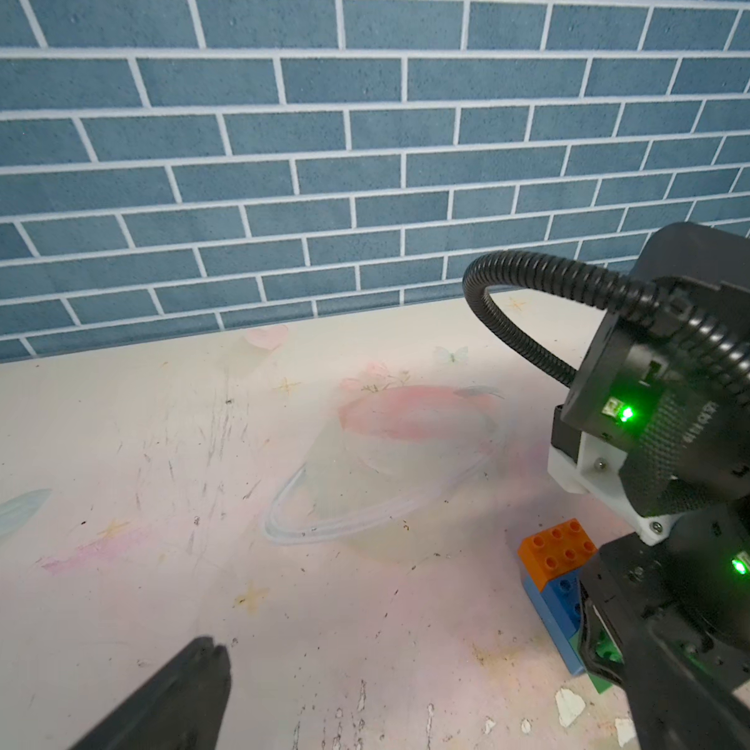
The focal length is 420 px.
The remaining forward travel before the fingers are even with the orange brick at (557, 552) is 6.1 inches.
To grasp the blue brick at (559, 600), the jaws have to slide right.
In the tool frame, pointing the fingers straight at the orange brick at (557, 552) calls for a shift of 3.6 inches to the right and 5.2 inches down.
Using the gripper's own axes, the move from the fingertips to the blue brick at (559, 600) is 3.4 inches to the right, 5.6 inches down and 4.9 inches forward.
